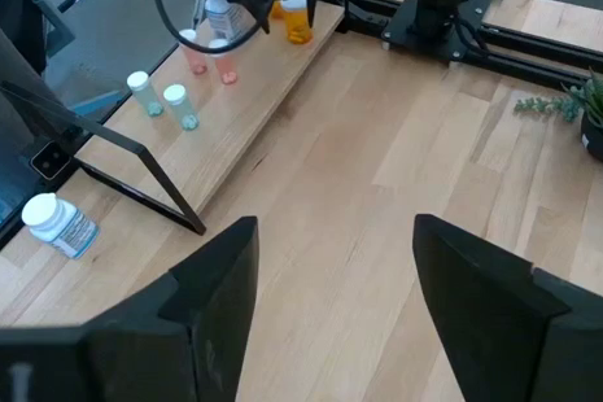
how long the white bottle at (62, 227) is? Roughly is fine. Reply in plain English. Judging from the image, the white bottle at (62, 227) is about 0.09 meters long.
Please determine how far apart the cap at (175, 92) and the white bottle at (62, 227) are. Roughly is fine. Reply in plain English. The straight-line distance between the cap at (175, 92) and the white bottle at (62, 227) is 0.20 meters.
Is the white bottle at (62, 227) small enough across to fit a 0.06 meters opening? Yes
